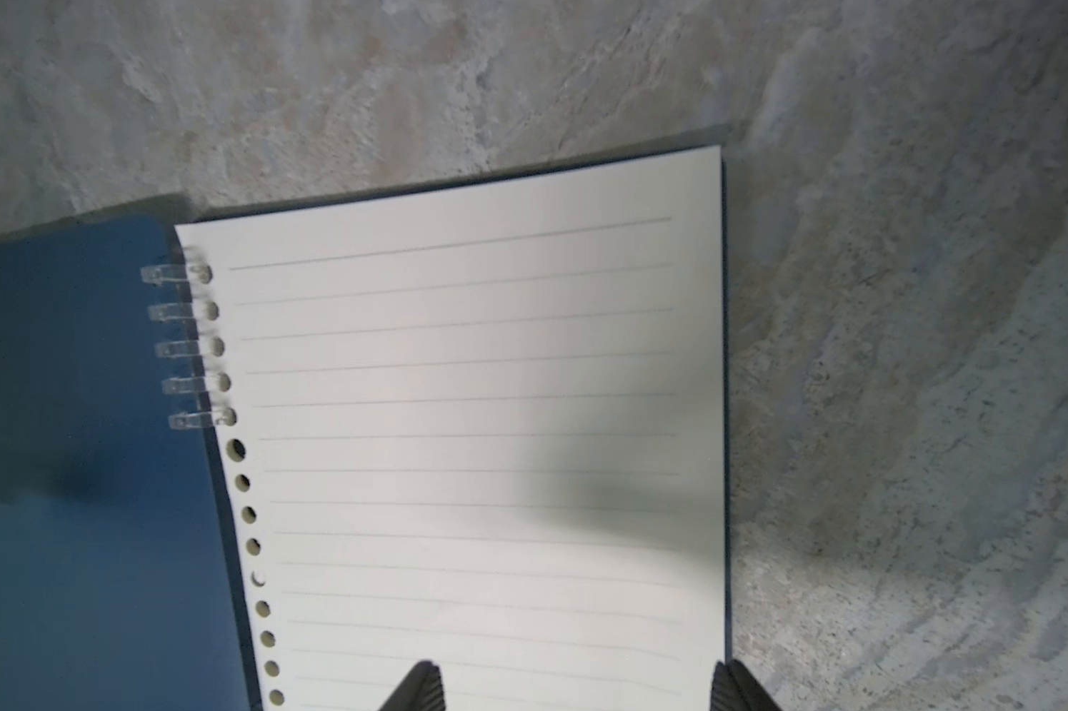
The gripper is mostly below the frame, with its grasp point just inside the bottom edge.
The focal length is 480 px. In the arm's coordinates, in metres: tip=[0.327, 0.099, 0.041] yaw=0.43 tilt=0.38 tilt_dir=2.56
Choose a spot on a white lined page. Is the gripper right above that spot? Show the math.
White lined page: at (472, 360)
Spot straight below the gripper: (599, 586)
Gap right in the image ≈ -0.036 m
Gap up in the image ≈ 0.059 m
Image right, in the arm's axes = (cos(yaw), sin(yaw)) = (cos(0.43), sin(0.43)) = (0.909, 0.417)
Image up, in the arm's axes = (-sin(yaw), cos(yaw)) = (-0.417, 0.909)
Move = gap right × image right + gap up × image up = -0.036 × (0.909, 0.417) + 0.059 × (-0.417, 0.909) = (-0.057, 0.039) m
New position = tip + move = (0.327, 0.099) + (-0.057, 0.039) = (0.270, 0.138) m
Length of the move = √((-0.057)² + 0.039²) = 0.069 m
Lined up (within 0.02 m)? 0.069 ≥ 0.02, so no
